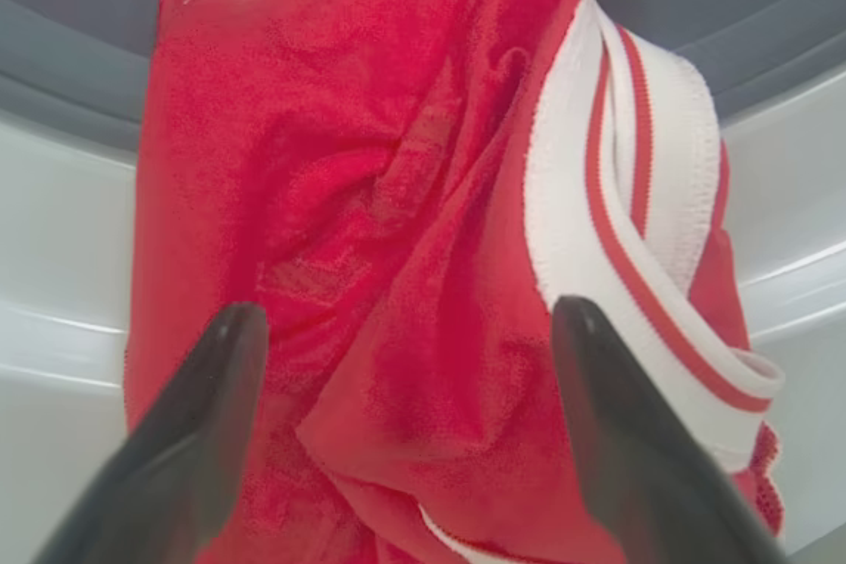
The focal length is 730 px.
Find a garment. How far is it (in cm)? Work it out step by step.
Position in the image: (430, 154)
Edge pixels: (136, 242), (726, 185)
Size in the image = sqrt((726 - 136)^2 + (242 - 185)^2) = 593 px
True size: about 12.9 cm
Depth = focal length * true size / size in the image = 730 * 12.9 / 593 = 15.9 cm
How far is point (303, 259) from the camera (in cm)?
16.5
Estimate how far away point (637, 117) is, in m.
0.149
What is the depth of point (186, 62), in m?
0.161
